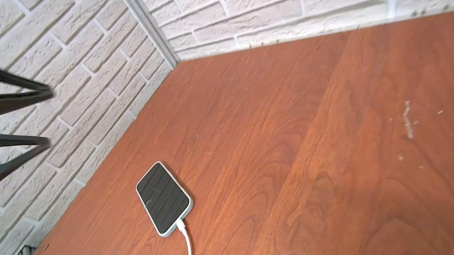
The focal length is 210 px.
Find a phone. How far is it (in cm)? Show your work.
Pixel: (167, 202)
Edges: (146, 211), (179, 184)
Span in pixels = √((179 - 146)² + (211 - 184)²) = 43 px
Actual span ≈ 7.8 cm
Distance = focal length · actual span / span in pixels = 210 · 7.8 / 43 = 38.1 cm
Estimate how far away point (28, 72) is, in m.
0.52
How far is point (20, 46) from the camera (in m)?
0.51
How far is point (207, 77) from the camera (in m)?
0.56
